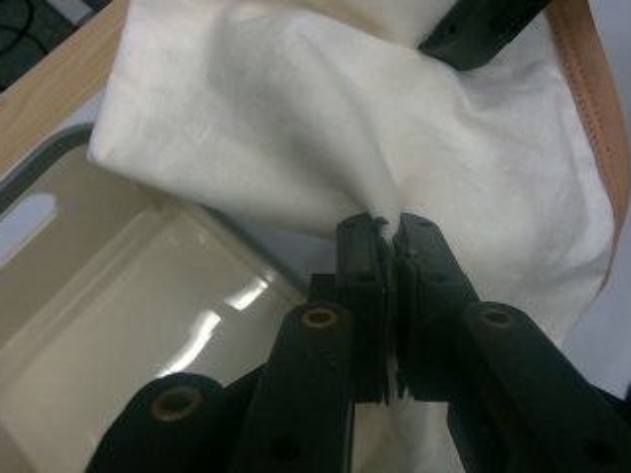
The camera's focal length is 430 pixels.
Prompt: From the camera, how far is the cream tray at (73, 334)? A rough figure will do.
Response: Approx. 28 cm.

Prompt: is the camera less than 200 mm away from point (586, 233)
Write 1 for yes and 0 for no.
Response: 1

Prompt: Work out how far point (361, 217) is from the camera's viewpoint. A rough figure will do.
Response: Approx. 10 cm.

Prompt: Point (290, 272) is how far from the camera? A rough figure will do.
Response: Approx. 29 cm.

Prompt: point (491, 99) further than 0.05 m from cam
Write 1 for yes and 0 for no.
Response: 1

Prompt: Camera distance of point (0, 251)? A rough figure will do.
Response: Approx. 32 cm.

